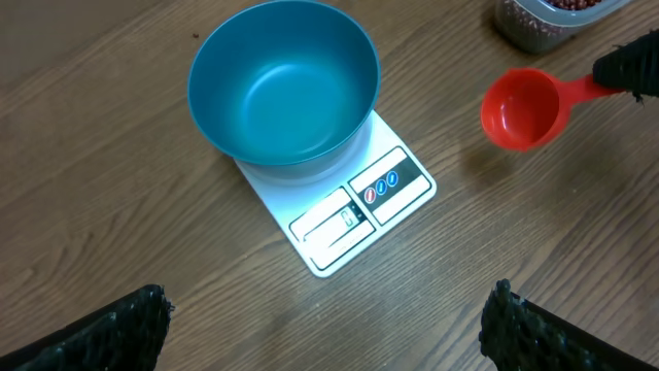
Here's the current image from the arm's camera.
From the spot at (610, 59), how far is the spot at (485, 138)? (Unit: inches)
6.3 inches

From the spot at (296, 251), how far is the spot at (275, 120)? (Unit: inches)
5.4 inches

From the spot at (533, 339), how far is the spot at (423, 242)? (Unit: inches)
10.4 inches

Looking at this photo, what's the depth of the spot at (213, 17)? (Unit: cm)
44.9 centimetres

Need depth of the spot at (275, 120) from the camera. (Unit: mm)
345 millimetres

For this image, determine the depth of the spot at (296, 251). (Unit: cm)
34.0 centimetres

